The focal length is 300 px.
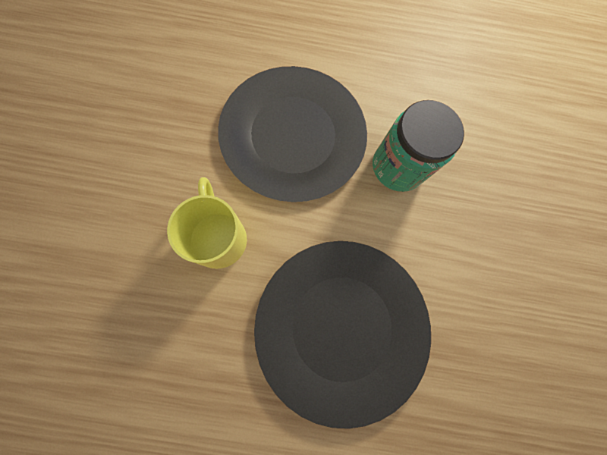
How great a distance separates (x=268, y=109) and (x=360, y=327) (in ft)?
1.205

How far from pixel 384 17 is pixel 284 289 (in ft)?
1.690

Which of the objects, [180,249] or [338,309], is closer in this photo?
[180,249]

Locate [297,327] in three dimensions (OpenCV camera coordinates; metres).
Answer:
(-0.009, 0.139, 0.420)

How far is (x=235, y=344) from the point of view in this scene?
41.4 cm

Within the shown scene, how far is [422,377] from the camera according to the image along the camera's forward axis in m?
0.405

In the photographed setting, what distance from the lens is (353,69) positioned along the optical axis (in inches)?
20.48

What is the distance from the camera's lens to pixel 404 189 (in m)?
0.460

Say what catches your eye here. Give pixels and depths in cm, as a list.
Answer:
- jar (418, 145): 36.7 cm
- mug (206, 230): 44.2 cm
- plate (342, 334): 42.2 cm

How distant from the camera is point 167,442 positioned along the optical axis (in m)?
0.385

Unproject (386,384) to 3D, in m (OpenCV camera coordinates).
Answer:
(0.112, 0.211, 0.405)

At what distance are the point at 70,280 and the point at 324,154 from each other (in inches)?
16.12

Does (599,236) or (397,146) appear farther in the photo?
(599,236)

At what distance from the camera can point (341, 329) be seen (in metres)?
0.423

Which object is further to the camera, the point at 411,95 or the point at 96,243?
the point at 411,95

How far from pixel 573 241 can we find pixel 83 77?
0.828 metres

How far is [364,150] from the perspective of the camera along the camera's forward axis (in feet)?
1.551

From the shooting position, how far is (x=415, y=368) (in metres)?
0.409
